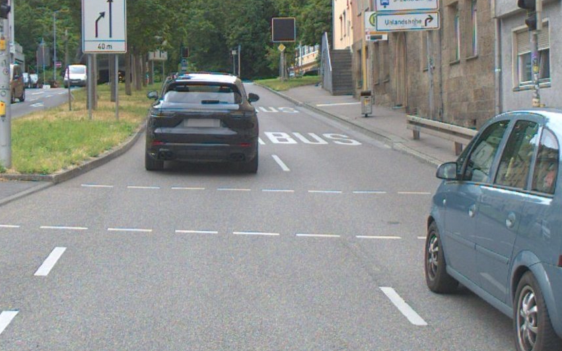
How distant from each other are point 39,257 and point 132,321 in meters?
2.82

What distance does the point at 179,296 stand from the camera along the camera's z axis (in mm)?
8615

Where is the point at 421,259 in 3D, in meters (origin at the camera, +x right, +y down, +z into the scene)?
(1.41, 0.80, 10.87)

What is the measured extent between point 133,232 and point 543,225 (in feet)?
20.0

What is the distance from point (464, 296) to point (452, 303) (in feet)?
0.42

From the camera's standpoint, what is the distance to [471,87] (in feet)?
91.1

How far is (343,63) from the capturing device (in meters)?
56.7

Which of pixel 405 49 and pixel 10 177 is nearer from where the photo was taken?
pixel 10 177

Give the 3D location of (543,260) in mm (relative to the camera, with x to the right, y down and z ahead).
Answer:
(1590, 486, 6612)

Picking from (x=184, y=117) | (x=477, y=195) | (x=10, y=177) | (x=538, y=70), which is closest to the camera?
(x=477, y=195)

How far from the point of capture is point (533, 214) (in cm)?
691

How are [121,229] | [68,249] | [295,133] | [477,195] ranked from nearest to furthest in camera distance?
[477,195] → [68,249] → [121,229] → [295,133]

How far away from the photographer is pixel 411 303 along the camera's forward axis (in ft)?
28.8

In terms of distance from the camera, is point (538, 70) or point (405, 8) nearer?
point (538, 70)

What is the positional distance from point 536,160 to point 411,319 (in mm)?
1643

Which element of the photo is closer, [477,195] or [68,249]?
[477,195]

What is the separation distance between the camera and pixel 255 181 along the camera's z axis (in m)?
17.4

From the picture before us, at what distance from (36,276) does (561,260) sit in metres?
4.73

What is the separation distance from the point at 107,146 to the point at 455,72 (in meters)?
12.1

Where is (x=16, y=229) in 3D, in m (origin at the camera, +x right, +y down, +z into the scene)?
(-2.95, 0.57, 11.77)

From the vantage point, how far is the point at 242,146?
56.7ft

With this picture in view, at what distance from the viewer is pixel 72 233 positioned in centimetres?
1158

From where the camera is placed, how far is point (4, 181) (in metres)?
15.7
